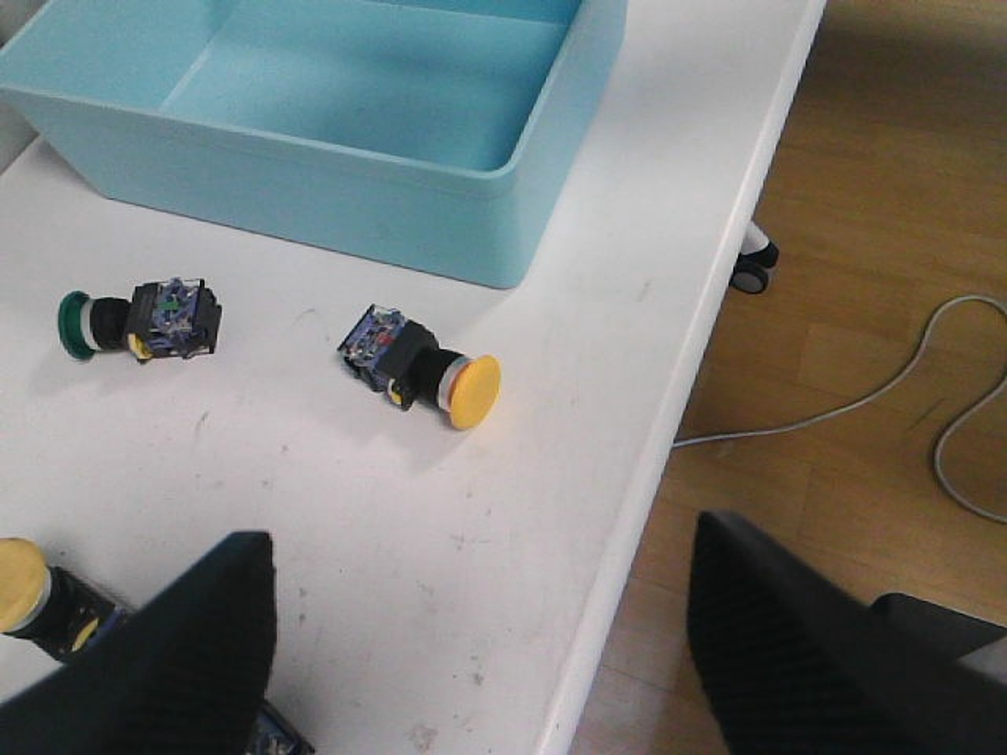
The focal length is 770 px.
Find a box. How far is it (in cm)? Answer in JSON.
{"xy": [403, 132], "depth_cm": 49.1}
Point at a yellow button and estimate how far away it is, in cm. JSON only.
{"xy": [477, 384], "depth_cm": 36.8}
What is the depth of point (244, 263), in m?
0.46
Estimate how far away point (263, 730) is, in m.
0.30
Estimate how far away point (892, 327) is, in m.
1.33
